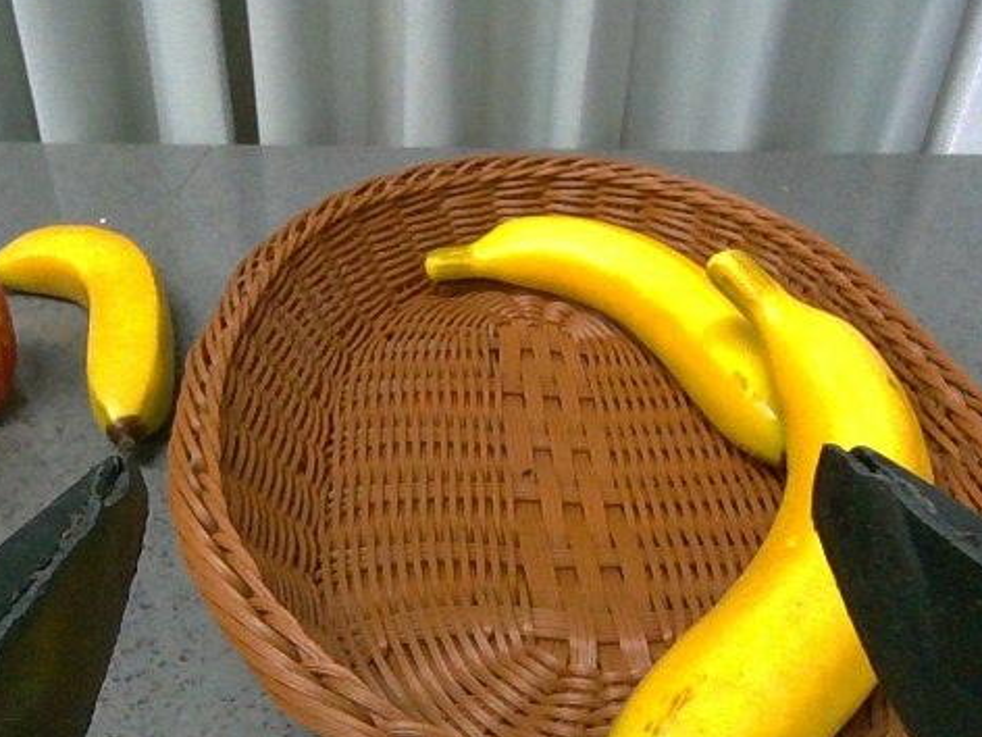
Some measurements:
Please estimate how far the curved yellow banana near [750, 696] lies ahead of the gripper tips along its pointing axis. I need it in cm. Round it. 4 cm
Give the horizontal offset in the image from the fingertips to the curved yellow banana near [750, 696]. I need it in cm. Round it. 7 cm right
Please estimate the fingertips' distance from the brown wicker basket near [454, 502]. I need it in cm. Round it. 21 cm
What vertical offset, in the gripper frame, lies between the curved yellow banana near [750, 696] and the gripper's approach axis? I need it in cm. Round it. 11 cm down
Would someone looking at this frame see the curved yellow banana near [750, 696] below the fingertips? yes
